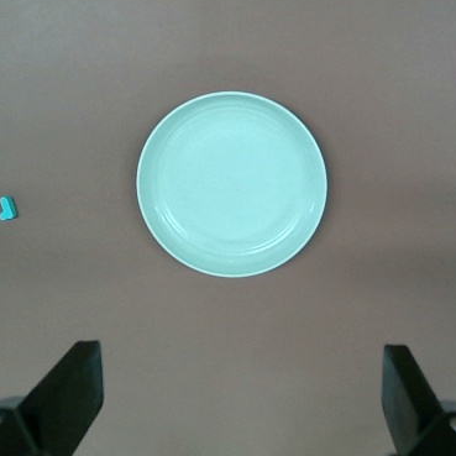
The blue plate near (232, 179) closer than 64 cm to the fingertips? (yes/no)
Yes.

